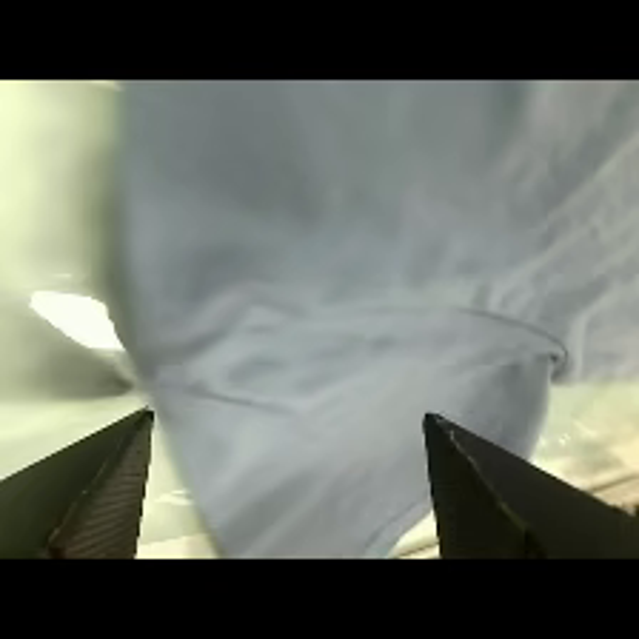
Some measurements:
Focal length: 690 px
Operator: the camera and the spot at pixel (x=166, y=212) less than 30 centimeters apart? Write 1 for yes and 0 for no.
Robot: 1
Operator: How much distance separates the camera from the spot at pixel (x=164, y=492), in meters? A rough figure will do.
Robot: 0.21 meters
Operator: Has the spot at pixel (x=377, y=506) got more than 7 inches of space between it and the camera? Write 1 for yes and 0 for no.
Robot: 1
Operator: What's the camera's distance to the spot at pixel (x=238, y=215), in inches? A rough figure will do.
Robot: 6 inches
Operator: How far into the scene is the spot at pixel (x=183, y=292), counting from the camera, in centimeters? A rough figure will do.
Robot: 17 centimeters
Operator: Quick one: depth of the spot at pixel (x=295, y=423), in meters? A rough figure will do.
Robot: 0.23 meters
